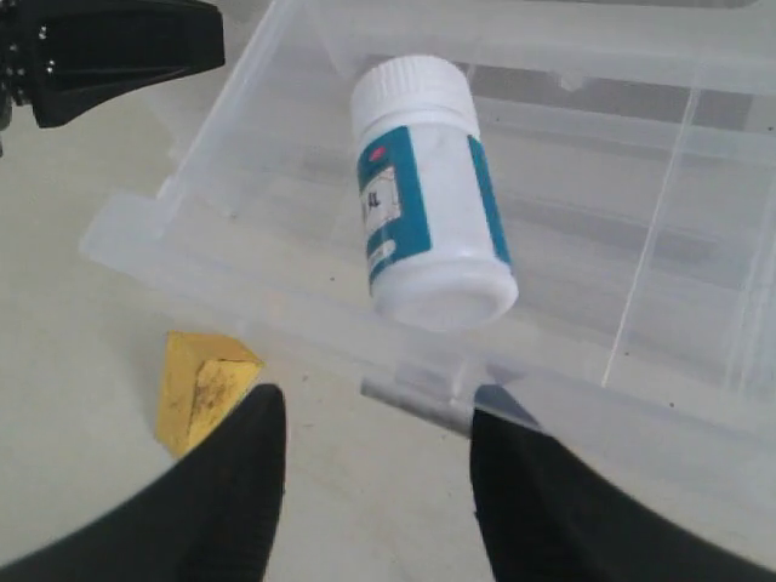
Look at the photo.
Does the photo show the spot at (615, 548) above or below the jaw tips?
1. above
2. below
2. below
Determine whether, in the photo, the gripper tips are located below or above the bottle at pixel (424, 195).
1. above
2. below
2. below
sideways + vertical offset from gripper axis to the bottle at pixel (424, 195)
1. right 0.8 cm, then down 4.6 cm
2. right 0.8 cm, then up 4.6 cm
2. right 0.8 cm, then up 4.6 cm
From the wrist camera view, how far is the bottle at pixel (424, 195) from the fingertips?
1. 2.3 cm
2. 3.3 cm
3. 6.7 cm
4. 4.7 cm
4. 4.7 cm
